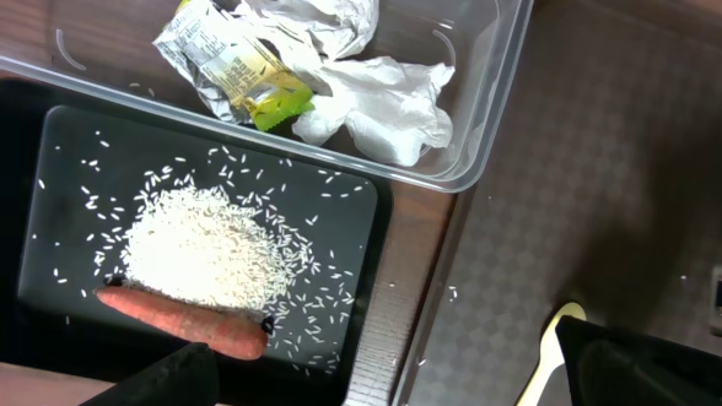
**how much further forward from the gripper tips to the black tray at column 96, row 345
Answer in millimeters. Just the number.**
161

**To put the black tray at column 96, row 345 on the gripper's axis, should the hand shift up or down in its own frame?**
down

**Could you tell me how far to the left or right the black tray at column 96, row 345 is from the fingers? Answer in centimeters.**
23.2 to the left

